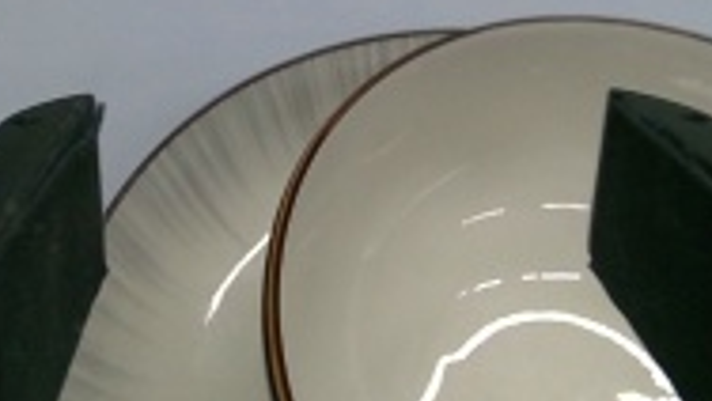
1. The spot at pixel (111, 130) is how far from the camera?
[A] 217 millimetres
[B] 350 millimetres
A
2. Guess how far the spot at pixel (463, 395) is from the lens.
[A] 278 millimetres
[B] 184 millimetres
B
3. Camera-to-spot at pixel (138, 349) range?
[A] 588 millimetres
[B] 171 millimetres
[C] 317 millimetres
[D] 92 millimetres
B
4. Range to the spot at pixel (232, 62)?
[A] 234 millimetres
[B] 504 millimetres
A
5. Give the depth of the spot at pixel (240, 134) relative to the camera.
[A] 125 millimetres
[B] 191 millimetres
B
6. Which one is more distant from the lens: the spot at pixel (251, 312) or the spot at pixel (202, 66)?
[A] the spot at pixel (202, 66)
[B] the spot at pixel (251, 312)
A
7. What is the distance between the spot at pixel (463, 395) and the spot at pixel (232, 62), measured point to point?
[A] 296 millimetres
[B] 68 millimetres
[C] 111 millimetres
[D] 182 millimetres
C
